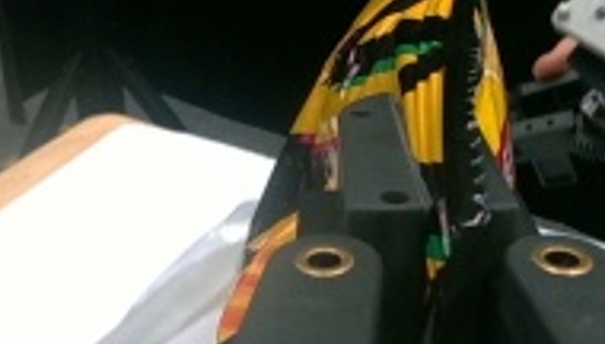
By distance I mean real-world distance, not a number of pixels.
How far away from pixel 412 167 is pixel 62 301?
361mm

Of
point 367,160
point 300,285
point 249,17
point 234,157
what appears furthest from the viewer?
point 249,17

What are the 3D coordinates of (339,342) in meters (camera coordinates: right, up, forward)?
(0.004, -0.016, 0.064)

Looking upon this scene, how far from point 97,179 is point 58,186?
0.026 meters

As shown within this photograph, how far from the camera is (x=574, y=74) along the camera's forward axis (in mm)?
315

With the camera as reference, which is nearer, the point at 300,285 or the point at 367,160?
the point at 300,285

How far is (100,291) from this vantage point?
420 mm

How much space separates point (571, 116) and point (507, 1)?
34.74 inches

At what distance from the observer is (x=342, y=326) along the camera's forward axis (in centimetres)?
6.6

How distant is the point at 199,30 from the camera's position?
4.877 feet

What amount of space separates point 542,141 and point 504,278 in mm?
259

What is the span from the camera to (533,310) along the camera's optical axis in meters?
0.069

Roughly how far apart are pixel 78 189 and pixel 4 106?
153.9cm

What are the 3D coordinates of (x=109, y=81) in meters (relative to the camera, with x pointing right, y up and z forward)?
(-0.419, 0.200, 1.547)

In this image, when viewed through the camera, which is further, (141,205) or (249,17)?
(249,17)

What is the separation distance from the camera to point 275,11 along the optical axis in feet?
4.503

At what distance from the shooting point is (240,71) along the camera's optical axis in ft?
4.880

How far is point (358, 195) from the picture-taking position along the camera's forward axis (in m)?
0.087

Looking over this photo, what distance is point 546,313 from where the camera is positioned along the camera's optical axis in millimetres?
67

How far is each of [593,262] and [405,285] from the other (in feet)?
0.075

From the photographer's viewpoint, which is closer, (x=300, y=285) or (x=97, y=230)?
(x=300, y=285)

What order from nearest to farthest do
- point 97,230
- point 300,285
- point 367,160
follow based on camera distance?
point 300,285 < point 367,160 < point 97,230

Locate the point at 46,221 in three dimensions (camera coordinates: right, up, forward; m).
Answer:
(-0.171, -0.033, 0.474)
